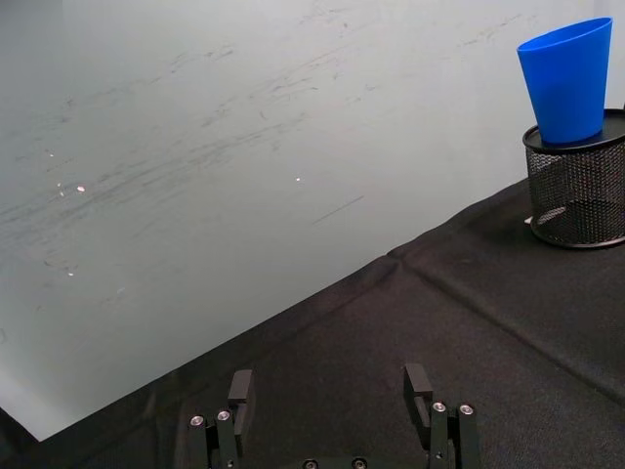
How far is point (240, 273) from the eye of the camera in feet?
2.329

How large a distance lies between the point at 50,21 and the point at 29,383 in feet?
1.854

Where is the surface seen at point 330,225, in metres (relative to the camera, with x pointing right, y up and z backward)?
(0.031, 0.007, -0.744)

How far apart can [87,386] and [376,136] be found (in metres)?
0.690

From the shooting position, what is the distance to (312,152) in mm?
691

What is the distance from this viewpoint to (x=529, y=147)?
337 mm

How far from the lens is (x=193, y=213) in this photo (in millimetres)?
649

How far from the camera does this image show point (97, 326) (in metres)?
0.649

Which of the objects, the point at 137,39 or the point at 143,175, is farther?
the point at 143,175

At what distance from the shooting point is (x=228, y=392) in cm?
34.5

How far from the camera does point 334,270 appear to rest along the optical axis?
30.56 inches

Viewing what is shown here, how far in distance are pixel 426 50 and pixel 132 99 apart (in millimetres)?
518

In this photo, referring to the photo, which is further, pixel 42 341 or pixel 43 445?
pixel 42 341

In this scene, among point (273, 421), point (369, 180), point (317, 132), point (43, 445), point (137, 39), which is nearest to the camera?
point (273, 421)

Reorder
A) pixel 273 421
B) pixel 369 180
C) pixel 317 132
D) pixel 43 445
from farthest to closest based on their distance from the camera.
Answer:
pixel 369 180 > pixel 317 132 > pixel 43 445 > pixel 273 421

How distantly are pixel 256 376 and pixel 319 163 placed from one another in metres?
0.436

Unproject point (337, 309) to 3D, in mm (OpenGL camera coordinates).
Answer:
(24, -82, -394)

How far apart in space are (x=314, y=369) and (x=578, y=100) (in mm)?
305

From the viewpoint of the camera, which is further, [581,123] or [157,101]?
[157,101]

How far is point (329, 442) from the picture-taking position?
0.267 m

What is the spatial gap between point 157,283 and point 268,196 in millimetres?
243

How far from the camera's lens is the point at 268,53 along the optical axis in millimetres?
618

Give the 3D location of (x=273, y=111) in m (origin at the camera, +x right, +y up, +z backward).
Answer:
(-0.068, 0.197, -0.647)
